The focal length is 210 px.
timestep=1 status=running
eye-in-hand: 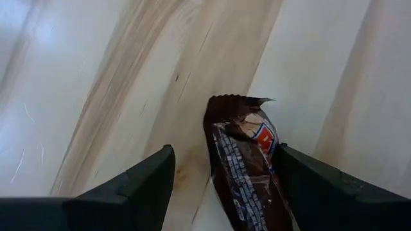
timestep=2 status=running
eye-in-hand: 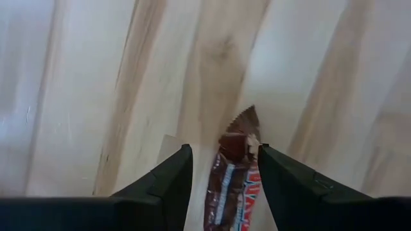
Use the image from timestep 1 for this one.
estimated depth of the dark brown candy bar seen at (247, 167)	9.8 cm
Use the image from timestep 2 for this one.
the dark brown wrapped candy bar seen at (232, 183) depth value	12.8 cm
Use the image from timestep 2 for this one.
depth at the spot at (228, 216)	13.4 cm
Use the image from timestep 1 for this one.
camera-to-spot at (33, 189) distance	12.6 cm
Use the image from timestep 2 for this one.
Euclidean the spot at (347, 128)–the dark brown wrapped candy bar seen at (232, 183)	9.0 cm
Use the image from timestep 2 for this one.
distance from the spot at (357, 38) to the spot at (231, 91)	8.7 cm
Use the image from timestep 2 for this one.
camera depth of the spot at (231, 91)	14.6 cm
